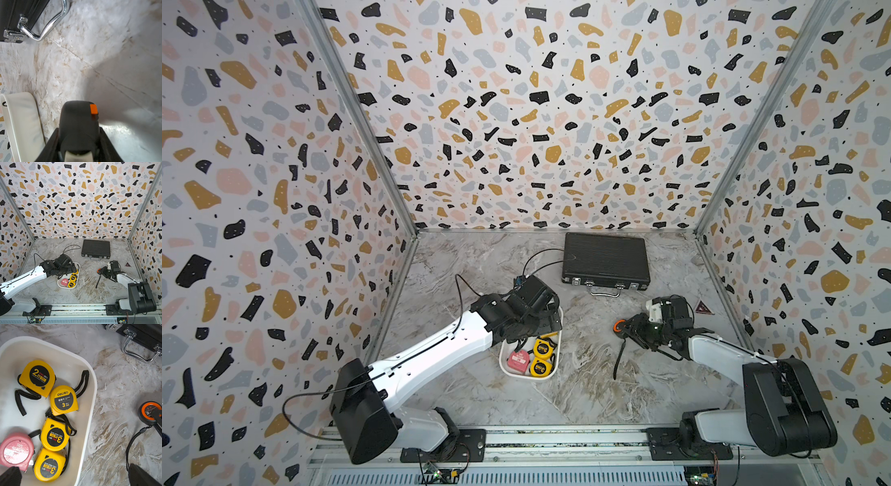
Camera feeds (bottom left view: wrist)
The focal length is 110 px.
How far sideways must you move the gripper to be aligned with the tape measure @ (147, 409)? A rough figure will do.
0.20 m right
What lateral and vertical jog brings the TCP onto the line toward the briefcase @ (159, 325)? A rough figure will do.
0.19 m right, 0.13 m up
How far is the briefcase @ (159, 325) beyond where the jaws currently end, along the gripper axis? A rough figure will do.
0.24 m
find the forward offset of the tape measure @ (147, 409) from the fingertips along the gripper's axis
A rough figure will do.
0.21 m
